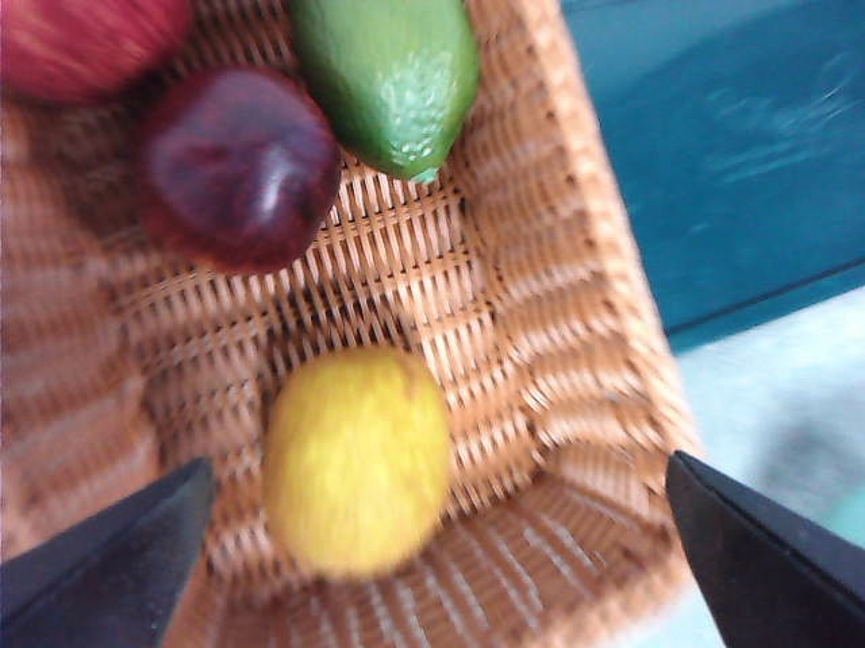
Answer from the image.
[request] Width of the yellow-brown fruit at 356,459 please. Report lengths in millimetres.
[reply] 59 millimetres
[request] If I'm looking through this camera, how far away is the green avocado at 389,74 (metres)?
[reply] 0.182 metres
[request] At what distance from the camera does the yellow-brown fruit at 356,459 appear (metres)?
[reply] 0.177 metres
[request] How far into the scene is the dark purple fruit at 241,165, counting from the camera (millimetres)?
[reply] 164 millimetres
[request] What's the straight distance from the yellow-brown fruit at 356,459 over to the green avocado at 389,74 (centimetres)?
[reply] 11.4 centimetres
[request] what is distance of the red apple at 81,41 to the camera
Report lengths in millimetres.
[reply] 160 millimetres
